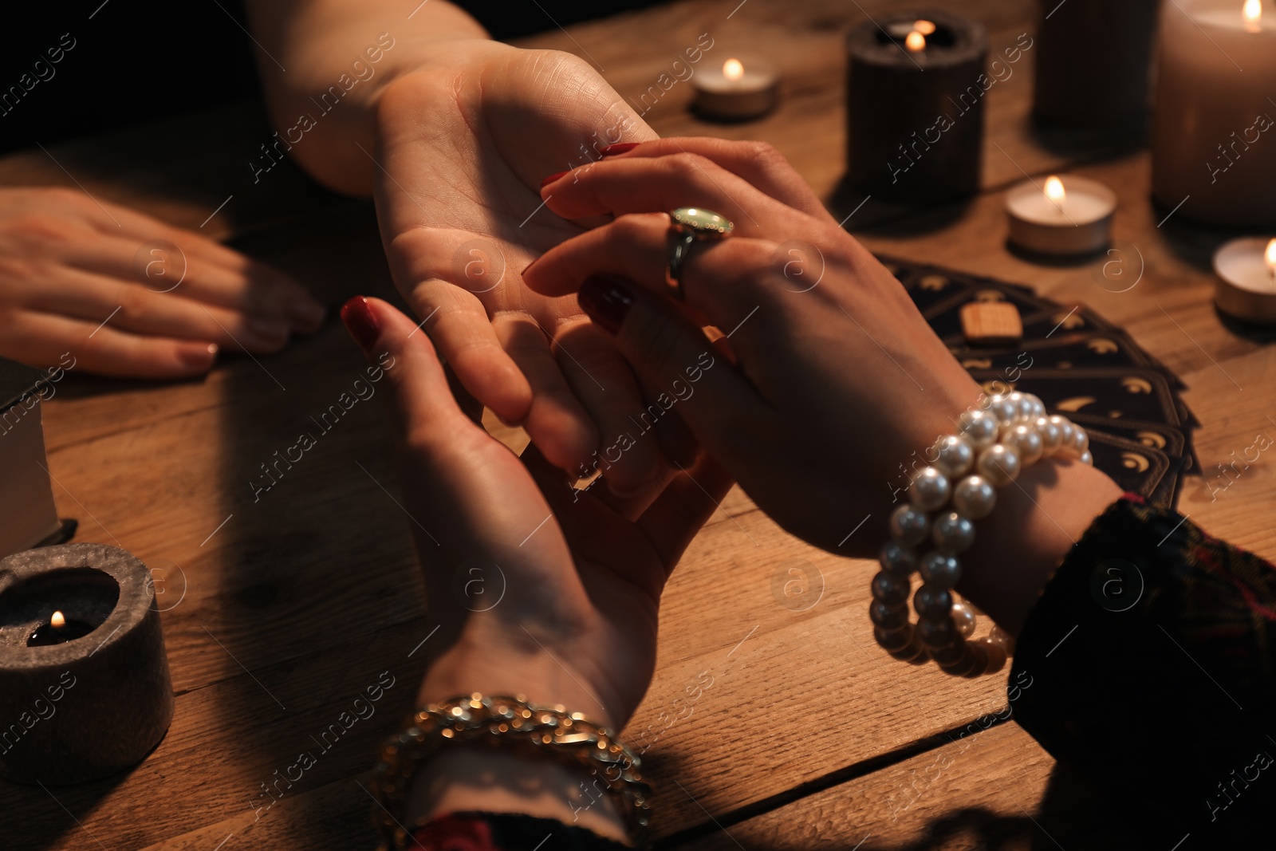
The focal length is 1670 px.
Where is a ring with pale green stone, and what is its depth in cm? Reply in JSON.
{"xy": [687, 235], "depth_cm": 43.3}
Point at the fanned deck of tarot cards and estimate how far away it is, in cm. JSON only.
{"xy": [1069, 372], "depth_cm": 53.5}
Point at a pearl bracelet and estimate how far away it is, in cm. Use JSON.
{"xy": [954, 532], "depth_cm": 40.8}
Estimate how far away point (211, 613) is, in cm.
47.0
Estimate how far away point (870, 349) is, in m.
0.423
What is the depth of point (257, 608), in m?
0.472
